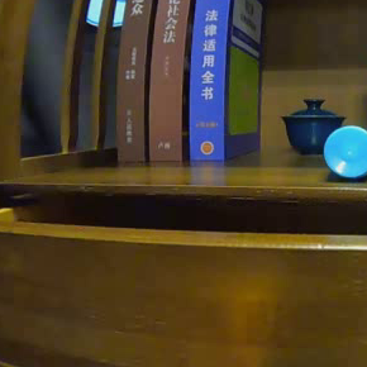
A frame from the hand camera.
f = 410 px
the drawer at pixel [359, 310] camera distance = 12.2 cm
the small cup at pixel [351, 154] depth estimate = 22.1 cm
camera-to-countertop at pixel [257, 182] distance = 23.9 cm
